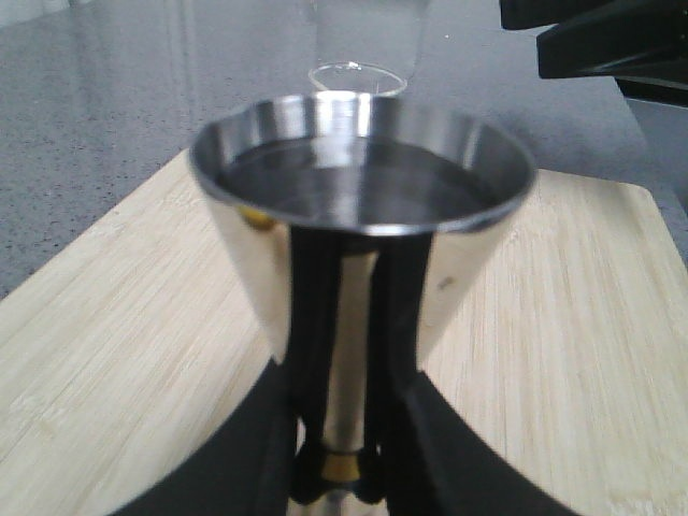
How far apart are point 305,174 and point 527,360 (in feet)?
0.449

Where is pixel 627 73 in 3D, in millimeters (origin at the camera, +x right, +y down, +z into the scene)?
(136, -79, 258)

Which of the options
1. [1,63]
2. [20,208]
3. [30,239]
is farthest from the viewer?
[1,63]

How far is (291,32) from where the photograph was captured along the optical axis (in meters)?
0.627

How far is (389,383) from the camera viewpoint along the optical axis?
0.257 feet

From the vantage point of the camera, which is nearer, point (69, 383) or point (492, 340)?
point (69, 383)

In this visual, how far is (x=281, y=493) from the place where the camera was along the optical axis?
6.8cm

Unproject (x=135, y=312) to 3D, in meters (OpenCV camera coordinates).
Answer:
(-0.079, 0.029, 0.203)

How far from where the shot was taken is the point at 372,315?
0.216 ft

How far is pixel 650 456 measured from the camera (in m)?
0.170

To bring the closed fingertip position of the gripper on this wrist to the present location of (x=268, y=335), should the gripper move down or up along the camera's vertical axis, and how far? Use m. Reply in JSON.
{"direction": "up", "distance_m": 0.018}

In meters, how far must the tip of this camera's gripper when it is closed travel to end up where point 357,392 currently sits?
0.040

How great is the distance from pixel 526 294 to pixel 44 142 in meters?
0.310

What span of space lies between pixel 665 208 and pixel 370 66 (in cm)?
30.8

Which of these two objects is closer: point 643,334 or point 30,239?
point 643,334

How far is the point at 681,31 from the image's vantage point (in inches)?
9.73

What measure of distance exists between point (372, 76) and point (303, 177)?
1.429 ft

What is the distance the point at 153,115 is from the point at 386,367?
1.221 feet

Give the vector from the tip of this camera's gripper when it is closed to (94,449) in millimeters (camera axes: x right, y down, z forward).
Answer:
(-72, 29, 39)

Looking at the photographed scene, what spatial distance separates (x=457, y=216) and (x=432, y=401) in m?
0.033

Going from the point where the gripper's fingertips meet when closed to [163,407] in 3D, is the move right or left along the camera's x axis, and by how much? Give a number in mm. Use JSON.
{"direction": "left", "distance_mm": 57}

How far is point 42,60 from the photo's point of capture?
0.473m

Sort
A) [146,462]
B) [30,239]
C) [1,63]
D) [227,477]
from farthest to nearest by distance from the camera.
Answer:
1. [1,63]
2. [30,239]
3. [146,462]
4. [227,477]

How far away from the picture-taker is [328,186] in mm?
104

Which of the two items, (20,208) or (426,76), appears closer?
(20,208)

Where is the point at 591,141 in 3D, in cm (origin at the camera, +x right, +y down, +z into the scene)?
(19.9, -7.7, 43.1)

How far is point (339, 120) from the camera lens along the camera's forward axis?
103mm
